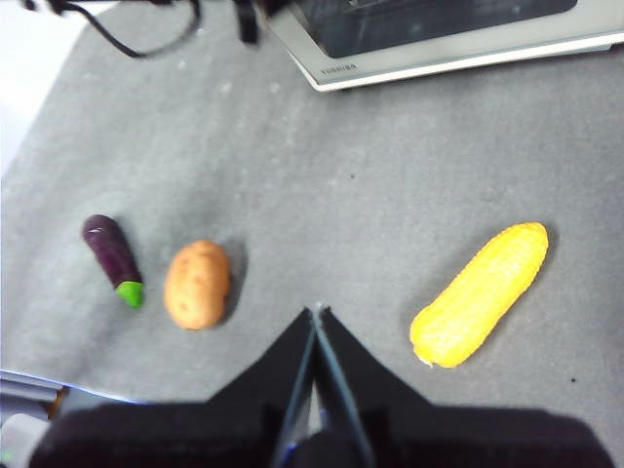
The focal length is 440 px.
<question>Need depth of the corn cob seen at (480, 293) from the camera.
A) 306mm B) 154mm</question>
<answer>A</answer>
<question>what is distance of the eggplant seen at (113, 259) to the camera
A) 535mm B) 273mm</question>
<answer>A</answer>
<question>Which of these is closer to the viewer: the point at (457, 193) or the point at (94, 143)?
A) the point at (457, 193) B) the point at (94, 143)</question>
<answer>A</answer>
<question>The point at (352, 373) and the point at (248, 106): which of them is farther from the lens?
A) the point at (352, 373) B) the point at (248, 106)</question>
<answer>B</answer>
<question>Depth of the point at (584, 22) from the viewer?
A) 352mm B) 660mm C) 2313mm D) 1235mm</question>
<answer>A</answer>
